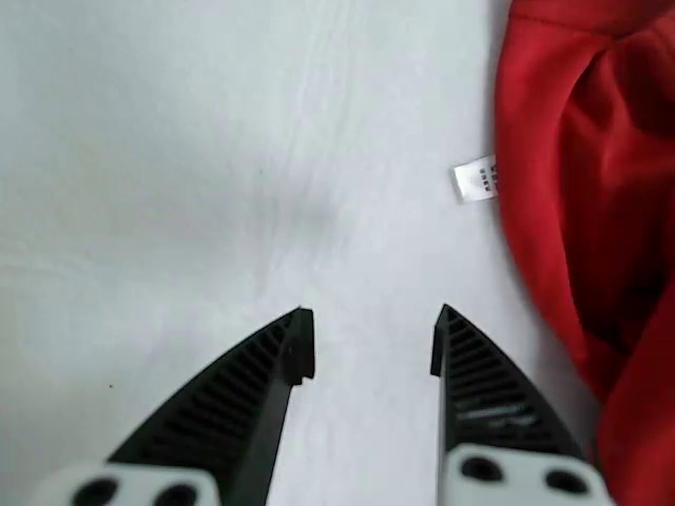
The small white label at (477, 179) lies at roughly 0.185 m from the camera.
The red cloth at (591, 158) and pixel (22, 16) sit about 0.228 m from each other.
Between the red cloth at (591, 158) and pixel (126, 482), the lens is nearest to pixel (126, 482).
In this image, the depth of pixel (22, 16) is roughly 0.188 m.
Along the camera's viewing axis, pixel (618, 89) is 0.181 m out.
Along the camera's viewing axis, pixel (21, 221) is 0.185 m out.
